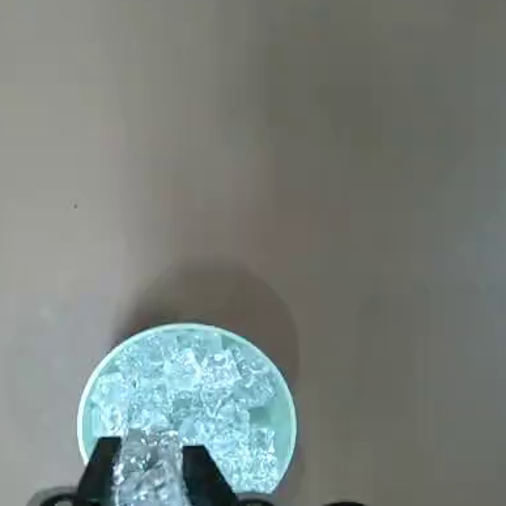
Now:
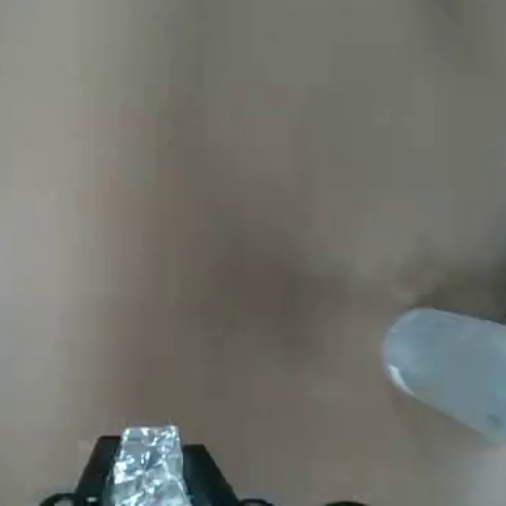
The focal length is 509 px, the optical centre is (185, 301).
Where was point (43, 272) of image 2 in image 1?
[449, 265]
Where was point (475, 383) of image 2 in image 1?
out of view
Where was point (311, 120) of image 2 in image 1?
out of view
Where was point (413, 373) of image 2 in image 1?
out of view
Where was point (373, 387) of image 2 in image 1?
out of view
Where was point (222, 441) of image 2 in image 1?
out of view
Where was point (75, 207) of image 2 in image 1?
[481, 170]
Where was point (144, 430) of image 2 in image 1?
moved
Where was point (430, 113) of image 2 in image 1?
out of view
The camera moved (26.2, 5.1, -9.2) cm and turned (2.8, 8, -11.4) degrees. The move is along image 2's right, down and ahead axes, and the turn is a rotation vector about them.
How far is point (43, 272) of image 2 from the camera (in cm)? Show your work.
In image 1: (449, 265)
Lens distortion: small
Without the rotation = (449, 265) rotated by (-2.8, -8, 11.4) degrees = (364, 334)
Disparity in x = 364 - 43 = 321 px
Pixels from centre = 364 - 185 = 179 px
Depth = (focal length × move right - pixels from centre × move ahead) / disparity = (509 × 26.2 - 179 × (-9.2)) / 321 = (13335.8 - (-1646.8)) / 321 = 14982.6 / 321 = 46.7 cm
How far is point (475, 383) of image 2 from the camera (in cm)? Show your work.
In image 1: out of view, so can't triangulate
Estimated depth ≈ 36.8 cm
